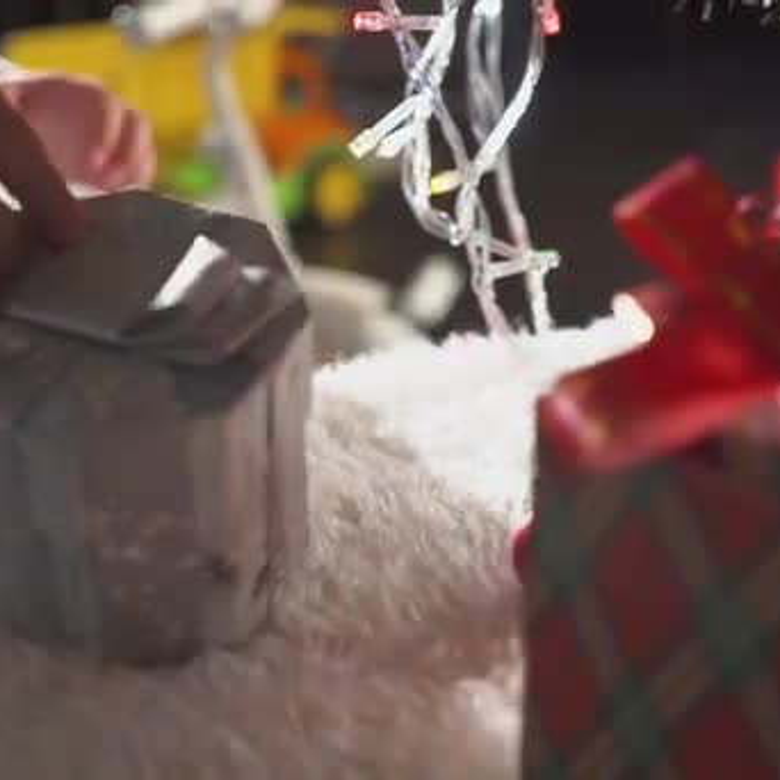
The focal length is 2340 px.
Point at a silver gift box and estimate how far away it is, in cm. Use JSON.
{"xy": [124, 434], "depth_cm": 64.0}
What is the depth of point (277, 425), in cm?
67.5
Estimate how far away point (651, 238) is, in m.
0.566
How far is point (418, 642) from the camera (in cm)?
70.9
